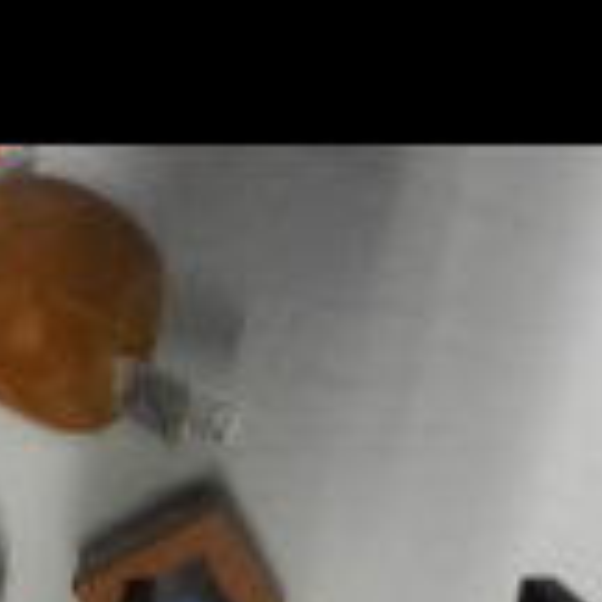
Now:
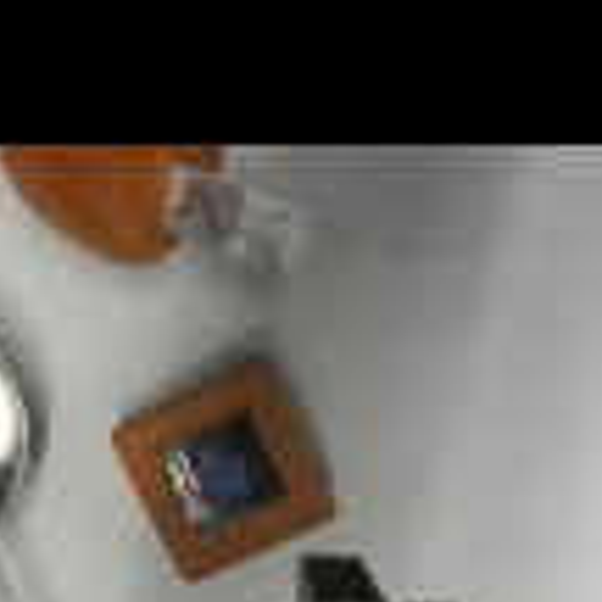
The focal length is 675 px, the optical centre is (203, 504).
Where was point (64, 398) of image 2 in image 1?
[20, 539]
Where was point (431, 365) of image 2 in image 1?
[372, 483]
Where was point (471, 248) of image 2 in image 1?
[402, 376]
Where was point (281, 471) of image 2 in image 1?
out of view
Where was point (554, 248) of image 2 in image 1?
[479, 371]
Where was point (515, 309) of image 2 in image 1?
[446, 428]
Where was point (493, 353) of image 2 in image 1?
[428, 469]
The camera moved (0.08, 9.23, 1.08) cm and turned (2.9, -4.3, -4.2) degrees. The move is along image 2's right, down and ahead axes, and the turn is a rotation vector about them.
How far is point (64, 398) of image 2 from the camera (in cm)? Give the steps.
Match in image 1: (20, 539)
Lens distortion: small
With the camera's turn undone = (20, 539) rotated by (-2.9, 4.3, 4.2) degrees = (70, 561)
Disparity in y = 561 − 398 = 163 px
Pixels from centre = 561 − 504 = 57 px
Depth = (focal length × move down − pixels from centre × move ahead) ÷ disparity = (675 × 9.23 − 57 × 1.08) ÷ 163 = (6230.25 − 61.56) ÷ 163 = 6168.69 ÷ 163 = 37.8 cm
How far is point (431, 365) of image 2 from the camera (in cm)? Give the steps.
Match in image 1: (372, 483)
Lens distortion: small
With the camera's turn undone = (372, 483) rotated by (-2.9, 4.3, 4.2) degrees = (427, 532)
Disparity in y = 532 − 365 = 167 px
Pixels from centre = 532 − 504 = 28 px
Depth = (focal length × move down − pixels from centre × move ahead) ÷ disparity = (675 × 9.23 − 28 × 1.08) ÷ 167 = (6230.25 − 30.24) ÷ 167 = 6200.01 ÷ 167 = 37.1 cm
